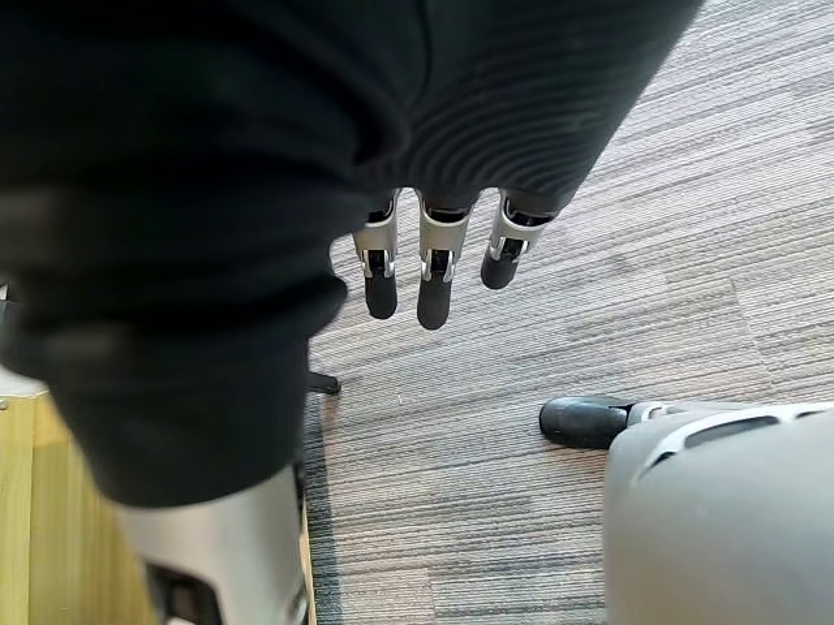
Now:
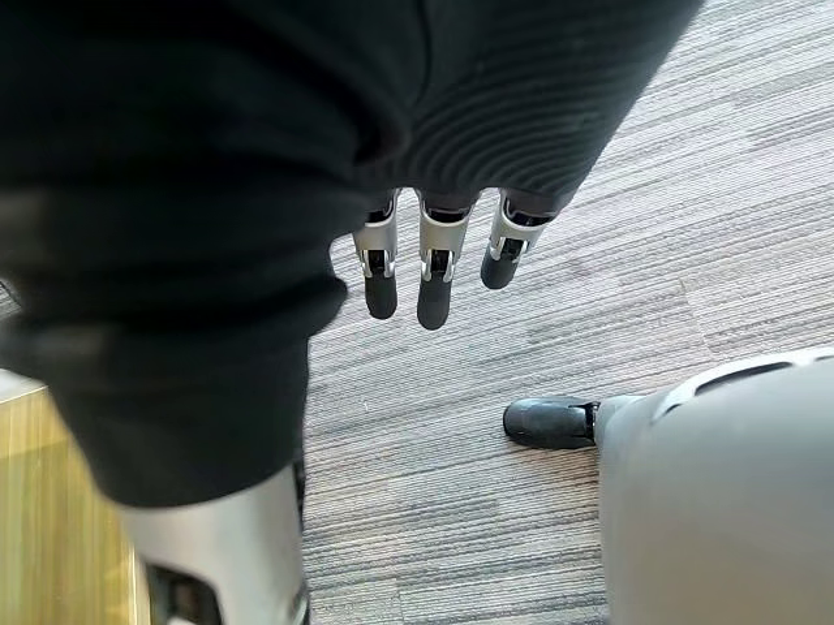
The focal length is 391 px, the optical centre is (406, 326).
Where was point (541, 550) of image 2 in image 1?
[575, 548]
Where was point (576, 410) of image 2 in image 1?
[617, 411]
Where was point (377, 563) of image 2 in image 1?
[409, 552]
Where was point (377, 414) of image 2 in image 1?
[410, 407]
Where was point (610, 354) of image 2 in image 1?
[653, 354]
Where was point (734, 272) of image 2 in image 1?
[788, 272]
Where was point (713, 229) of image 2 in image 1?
[767, 226]
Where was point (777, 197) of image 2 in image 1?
out of view
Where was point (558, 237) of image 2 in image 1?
[601, 232]
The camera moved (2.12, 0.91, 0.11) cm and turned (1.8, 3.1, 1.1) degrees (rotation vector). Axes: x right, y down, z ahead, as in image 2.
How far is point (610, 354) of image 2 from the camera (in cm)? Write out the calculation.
In image 1: (653, 354)
Lens distortion: small
Without the rotation = (653, 354) rotated by (-1.8, -3.1, -1.1) degrees = (626, 361)
Parallax in x = 626 - 610 = 16 px
Pixels from centre = 626 - 406 = 220 px
Depth = (focal length × move right - pixels from centre × move ahead) / parallax = (391 × 2.12 - 220 × 0.11) / 16 = (828.92 - 24.2) / 16 = 804.72 / 16 = 50.3 cm
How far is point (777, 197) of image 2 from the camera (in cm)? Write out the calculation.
In image 1: out of view, so can't triangulate
Depth ≈ 49.1 cm
